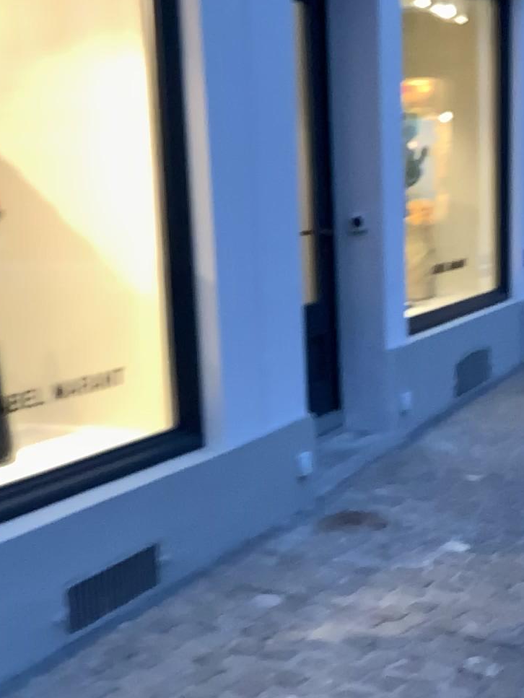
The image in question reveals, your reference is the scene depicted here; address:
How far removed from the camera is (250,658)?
125 inches

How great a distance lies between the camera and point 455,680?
9.76 feet

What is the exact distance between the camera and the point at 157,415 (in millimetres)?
4272

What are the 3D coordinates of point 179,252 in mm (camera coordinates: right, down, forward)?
(-286, -336, 4104)

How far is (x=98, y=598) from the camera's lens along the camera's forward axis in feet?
11.5

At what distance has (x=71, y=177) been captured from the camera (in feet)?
14.0

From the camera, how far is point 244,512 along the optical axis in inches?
164

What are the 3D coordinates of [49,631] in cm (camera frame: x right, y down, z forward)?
(-60, 80, 329)

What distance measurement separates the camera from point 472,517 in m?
4.32

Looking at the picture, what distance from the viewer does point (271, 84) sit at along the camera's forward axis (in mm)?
4368

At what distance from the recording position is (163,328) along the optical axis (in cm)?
415
